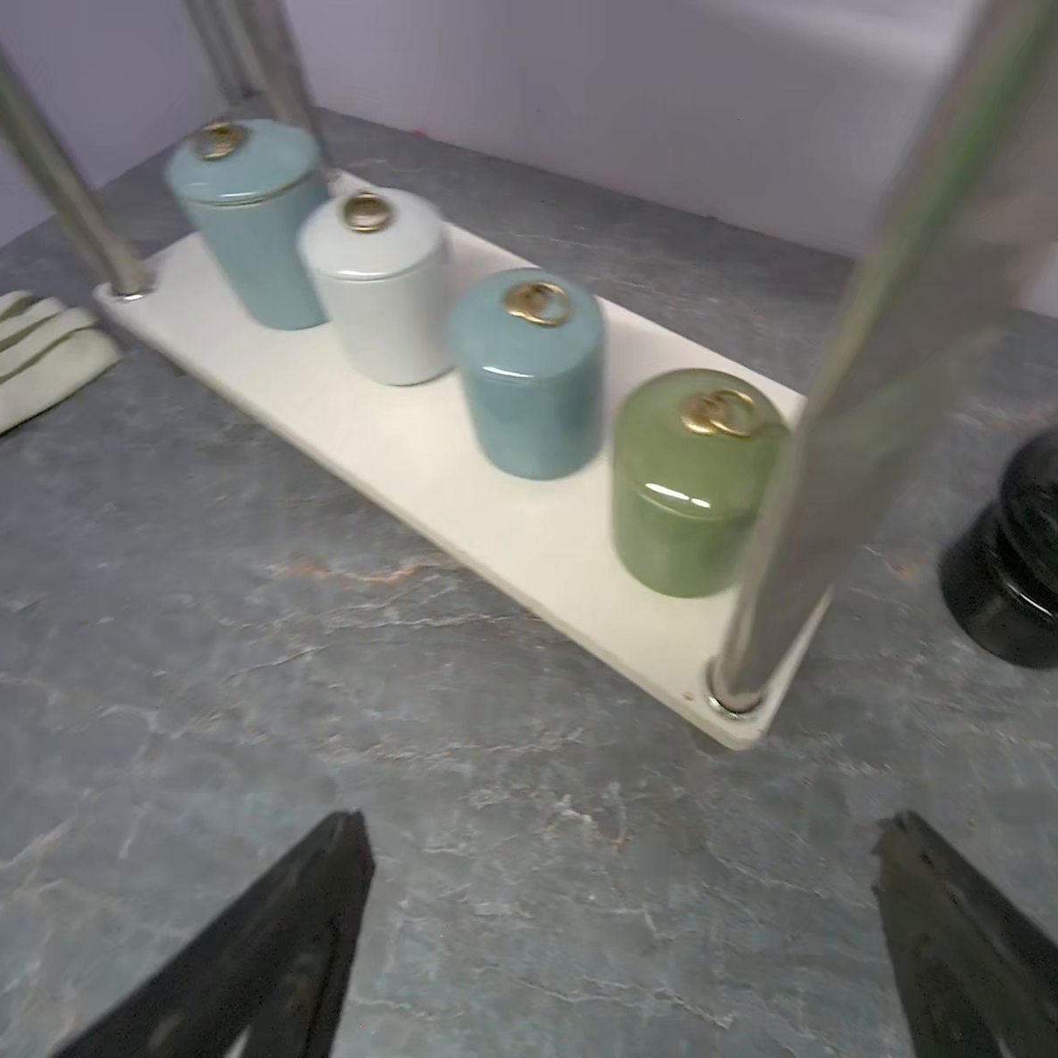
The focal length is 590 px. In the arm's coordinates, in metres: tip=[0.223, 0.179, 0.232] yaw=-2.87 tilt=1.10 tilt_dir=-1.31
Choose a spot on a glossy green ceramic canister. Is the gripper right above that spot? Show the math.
Glossy green ceramic canister: at (702, 431)
Where the gripper would land: (606, 935)
Gap right in the picture ≈ 0.034 m
Gap up in the picture ≈ 0.153 m
Picture right, in the arm's axes = (cos(yaw), sin(yaw)) = (cos(-2.87), sin(-2.87)) = (-0.963, -0.268)
Picture up, in the arm's axes = (-sin(yaw), cos(yaw)) = (0.268, -0.963)
Move = gap right × picture right + gap up × picture up = 0.034 × (-0.963, -0.268) + 0.153 × (0.268, -0.963) = (0.008, -0.156) m
Target = tip + move = (0.223, 0.179) + (0.008, -0.156) = (0.231, 0.023) m
Distance to move = √(0.008² + (-0.156)²) = 0.156 m
Lined up (within 0.02 m)? 0.156 ≥ 0.02, so no
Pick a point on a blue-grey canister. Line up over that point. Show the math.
Blue-grey canister: at (243, 174)
Where the gripper would land: (606, 935)
Gap right in the picture ≈ -0.205 m
Gap up in the picture ≈ 0.308 m
Picture right, in the arm's axes = (cos(yaw), sin(yaw)) = (cos(-2.87), sin(-2.87)) = (-0.963, -0.268)
Picture up, in the arm's axes = (-sin(yaw), cos(yaw)) = (0.268, -0.963)
Move = gap right × picture right + gap up × picture up = -0.205 × (-0.963, -0.268) + 0.308 × (0.268, -0.963) = (0.280, -0.242) m
Target = tip + move = (0.223, 0.179) + (0.280, -0.242) = (0.503, -0.063) m
Distance to move = √(0.280² + (-0.242)²) = 0.370 m
Lined up to begin with (within 0.02 m)? 0.370 ≥ 0.02, so no
